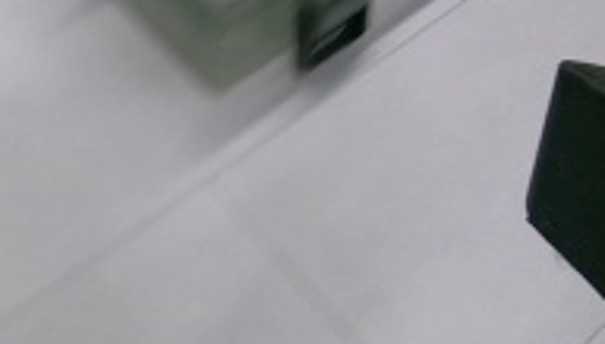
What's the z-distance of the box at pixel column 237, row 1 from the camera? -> 170 mm.
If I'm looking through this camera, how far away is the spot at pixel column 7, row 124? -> 189 mm.
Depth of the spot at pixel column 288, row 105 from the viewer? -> 204 mm.
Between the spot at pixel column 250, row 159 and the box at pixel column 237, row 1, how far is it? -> 45 mm.
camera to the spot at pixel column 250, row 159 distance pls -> 193 mm.
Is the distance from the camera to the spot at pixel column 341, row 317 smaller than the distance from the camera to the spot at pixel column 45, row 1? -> Yes.
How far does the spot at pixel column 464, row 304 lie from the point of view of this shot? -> 181 mm.
